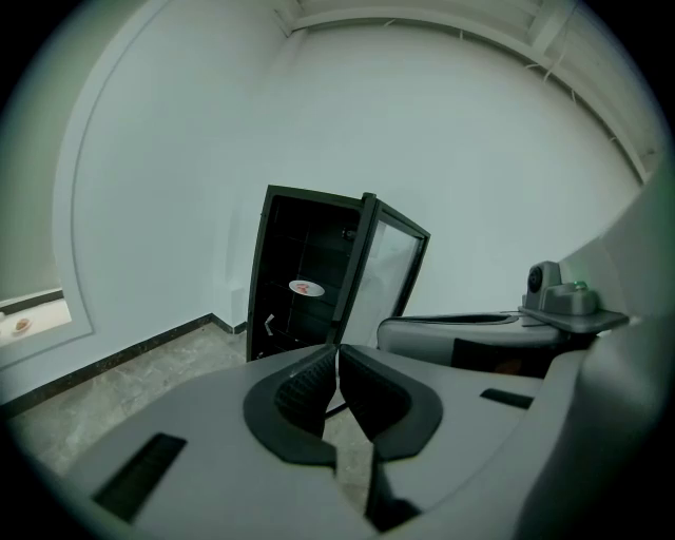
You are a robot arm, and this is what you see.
From this vantage point, how far off is the plate in cm? Reply in plain English. Answer "NOT_FOUND" if you can't see it.
Answer: Roughly 68.0 centimeters from the viewpoint.
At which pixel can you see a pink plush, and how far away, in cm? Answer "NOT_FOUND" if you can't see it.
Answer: NOT_FOUND
Give an estimate of the distance between the spot at (446,195) and the spot at (367,245). Measure in cm. Reply in plain English.
Answer: roughly 51.3 centimeters
From the camera, how far is the spot at (358,240) in cm? Reply in plain English.
Answer: Its depth is about 40.9 centimeters.
